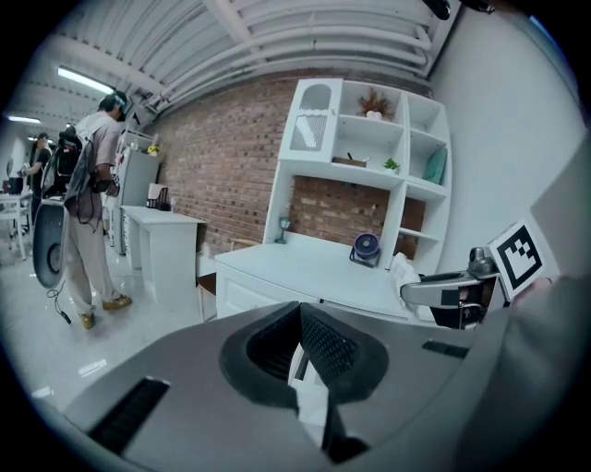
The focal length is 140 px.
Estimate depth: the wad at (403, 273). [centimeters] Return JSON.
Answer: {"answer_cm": 17.1}
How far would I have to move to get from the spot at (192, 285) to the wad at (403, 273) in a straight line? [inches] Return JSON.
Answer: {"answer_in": 68.0}
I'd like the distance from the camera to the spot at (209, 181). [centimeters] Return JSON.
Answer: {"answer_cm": 124.8}
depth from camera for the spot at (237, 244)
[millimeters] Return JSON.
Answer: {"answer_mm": 1114}
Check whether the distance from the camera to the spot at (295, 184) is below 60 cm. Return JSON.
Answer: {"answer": false}
